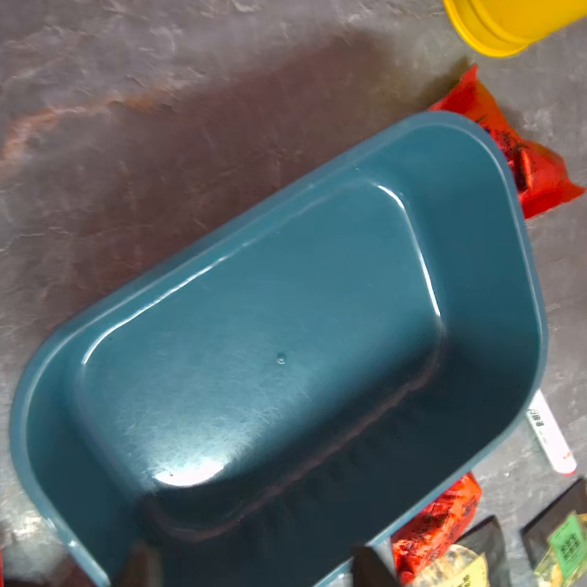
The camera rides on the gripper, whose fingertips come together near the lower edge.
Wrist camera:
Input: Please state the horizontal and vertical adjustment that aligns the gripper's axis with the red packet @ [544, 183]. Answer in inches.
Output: Right: 6.3in / up: 2.4in.
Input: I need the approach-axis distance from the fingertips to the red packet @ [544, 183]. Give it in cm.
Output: 17.2cm.
